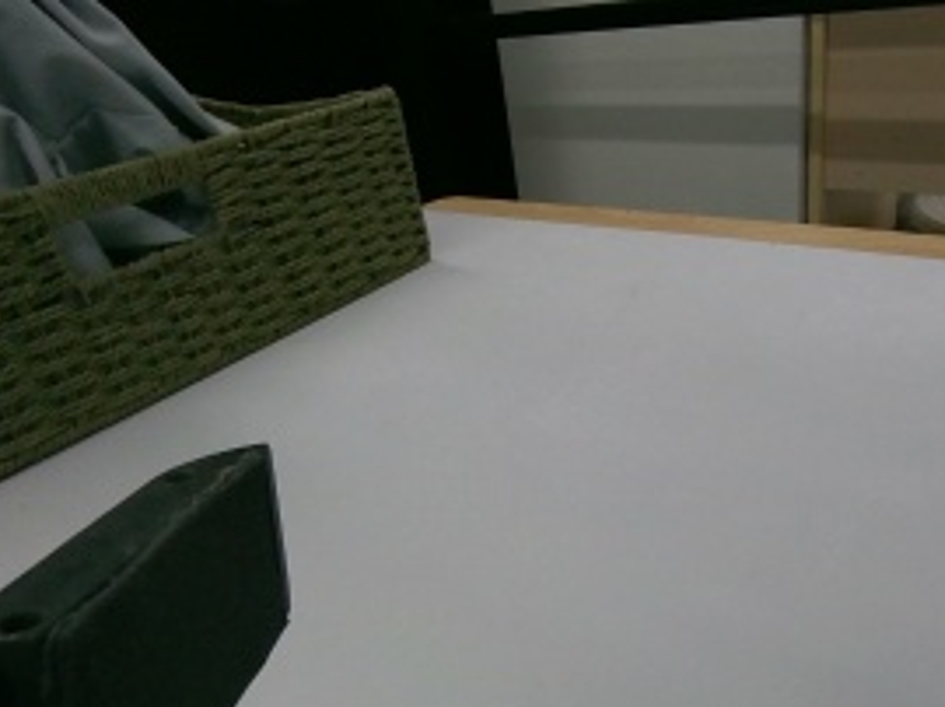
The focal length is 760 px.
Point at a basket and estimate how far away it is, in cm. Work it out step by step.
Position in the image: (8, 351)
Edges: (50, 188), (156, 400)
Apparent size = √((156 - 50)² + (400 - 188)²) = 237 px
Physical size ≈ 11.5 cm
Depth = focal length × physical size / apparent size = 760 × 11.5 / 237 = 36.9 cm
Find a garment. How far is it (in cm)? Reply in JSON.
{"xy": [8, 96], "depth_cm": 37.2}
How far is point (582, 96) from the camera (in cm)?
172.7
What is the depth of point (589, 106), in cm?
172.7
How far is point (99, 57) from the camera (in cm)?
39.4
